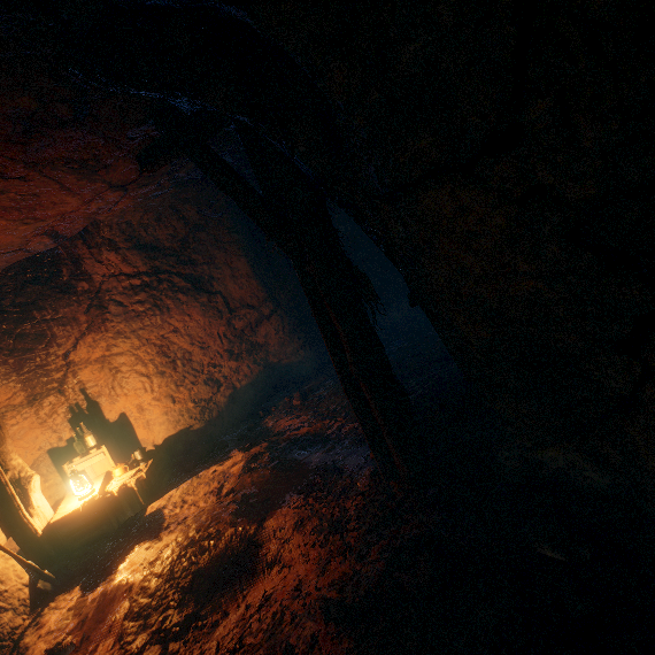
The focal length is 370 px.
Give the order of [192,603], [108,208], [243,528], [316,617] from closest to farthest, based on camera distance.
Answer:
[316,617]
[192,603]
[243,528]
[108,208]

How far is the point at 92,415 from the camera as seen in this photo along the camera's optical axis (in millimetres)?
7167

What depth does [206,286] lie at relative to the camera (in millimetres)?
7689

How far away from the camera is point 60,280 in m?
6.82

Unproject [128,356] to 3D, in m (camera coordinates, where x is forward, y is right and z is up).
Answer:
(7.05, -3.80, -0.54)

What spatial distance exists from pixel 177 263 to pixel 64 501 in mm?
4386

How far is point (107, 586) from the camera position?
4222 millimetres

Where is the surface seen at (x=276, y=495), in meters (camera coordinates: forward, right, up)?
(4.64, -0.64, -2.07)

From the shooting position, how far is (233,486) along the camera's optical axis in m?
5.20

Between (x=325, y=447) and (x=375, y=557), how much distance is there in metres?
2.36

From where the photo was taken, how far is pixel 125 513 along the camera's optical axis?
579 cm

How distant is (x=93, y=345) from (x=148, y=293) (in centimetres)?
137

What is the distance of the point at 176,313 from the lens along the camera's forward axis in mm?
7447

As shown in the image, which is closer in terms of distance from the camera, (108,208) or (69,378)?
(108,208)

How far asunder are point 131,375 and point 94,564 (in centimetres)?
317

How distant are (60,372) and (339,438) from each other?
5.35 metres

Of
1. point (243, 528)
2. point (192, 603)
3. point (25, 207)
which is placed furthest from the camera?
point (25, 207)

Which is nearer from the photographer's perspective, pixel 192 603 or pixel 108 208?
pixel 192 603

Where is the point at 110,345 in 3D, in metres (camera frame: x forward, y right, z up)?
(6.97, -4.09, -0.32)

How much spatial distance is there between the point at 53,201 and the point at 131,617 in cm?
480

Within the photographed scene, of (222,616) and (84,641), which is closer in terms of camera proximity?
(222,616)

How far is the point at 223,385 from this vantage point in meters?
7.99

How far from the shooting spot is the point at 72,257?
21.8 feet
